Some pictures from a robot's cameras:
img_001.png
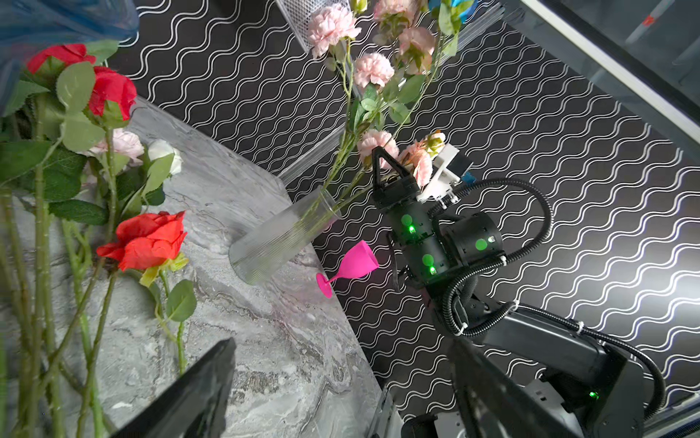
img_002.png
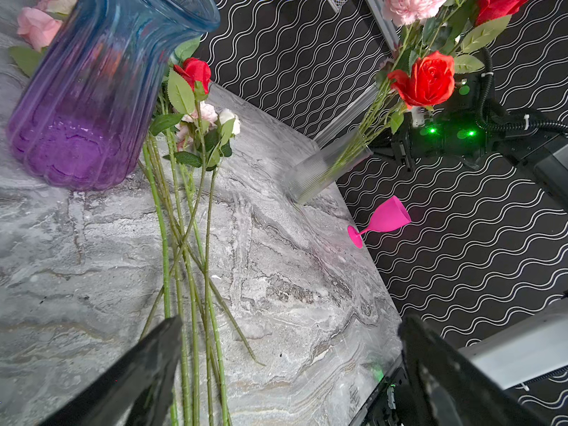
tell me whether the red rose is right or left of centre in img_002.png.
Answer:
right
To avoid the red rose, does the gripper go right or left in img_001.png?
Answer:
right
